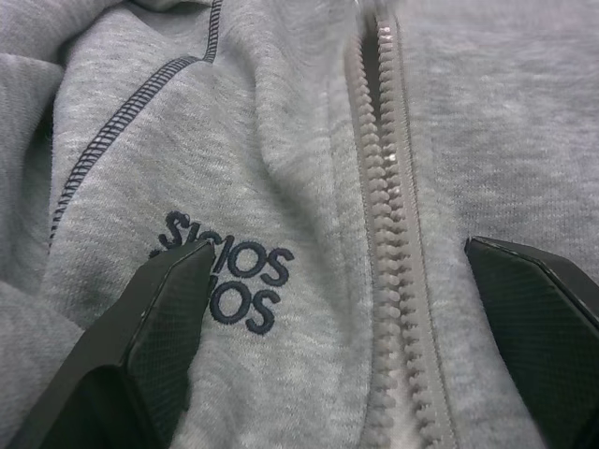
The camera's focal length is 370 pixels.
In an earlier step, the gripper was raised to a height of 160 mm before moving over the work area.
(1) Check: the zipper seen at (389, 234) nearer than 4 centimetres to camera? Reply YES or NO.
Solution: NO
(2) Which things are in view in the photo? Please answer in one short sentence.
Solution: A garment with a zipper and embroidered lettering is in view, along with two dark gripper fingers.
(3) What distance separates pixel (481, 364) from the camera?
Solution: 8.3 centimetres
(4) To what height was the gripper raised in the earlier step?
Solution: 160 mm
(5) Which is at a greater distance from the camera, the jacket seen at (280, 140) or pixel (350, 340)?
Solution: the jacket seen at (280, 140)
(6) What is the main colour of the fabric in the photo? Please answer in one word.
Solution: Grey
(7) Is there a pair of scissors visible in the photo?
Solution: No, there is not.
